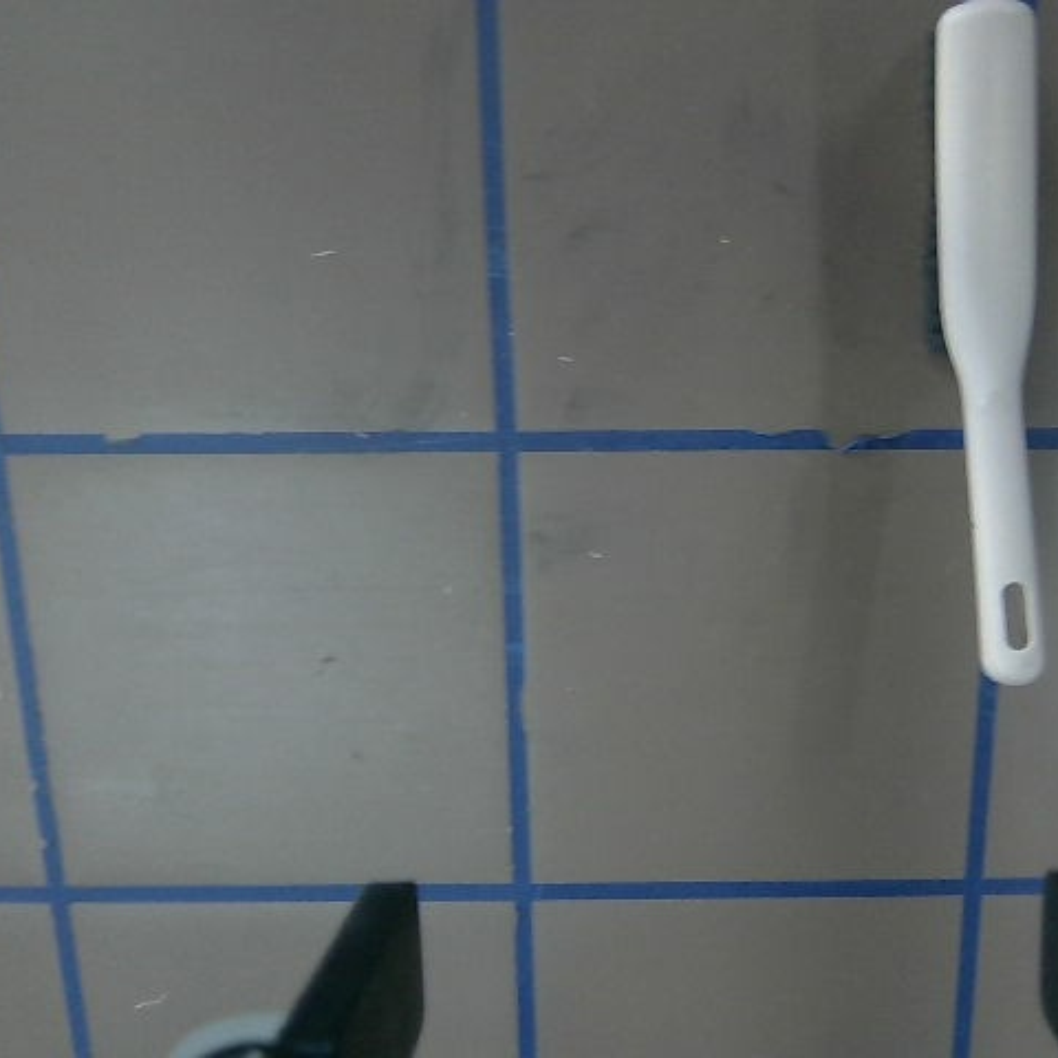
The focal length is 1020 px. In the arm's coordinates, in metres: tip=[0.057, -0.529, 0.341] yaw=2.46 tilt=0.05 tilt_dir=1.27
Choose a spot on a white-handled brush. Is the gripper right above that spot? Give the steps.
White-handled brush: at (986, 38)
Where the gripper would land: (667, 547)
Error right in the image ≈ 0.126 m
Error up in the image ≈ 0.210 m
Image right, in the arm's axes = (cos(yaw), sin(yaw)) = (cos(2.46), sin(2.46)) = (-0.777, 0.630)
Image up, in the arm's axes = (-sin(yaw), cos(yaw)) = (-0.630, -0.777)
Move = error right × image right + error up × image up = 0.126 × (-0.777, 0.630) + 0.210 × (-0.630, -0.777) = (-0.230, -0.084) m
Goal = tip + move = (0.057, -0.529) + (-0.230, -0.084) = (-0.173, -0.613) m
Distance to move = √((-0.230)² + (-0.084)²) = 0.245 m
Lined up (within 0.02 m)? 0.245 ≥ 0.02, so no
